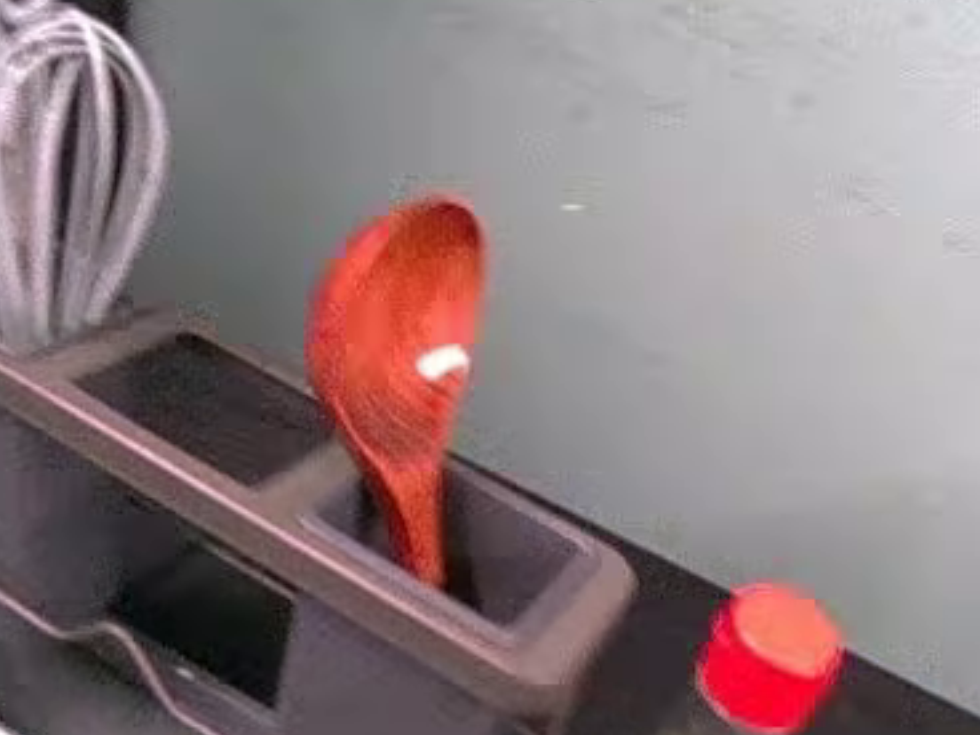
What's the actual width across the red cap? Something like 3.1 centimeters.
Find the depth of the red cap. About 25.4 centimeters from the camera.
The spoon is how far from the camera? It's 25.5 centimeters away.
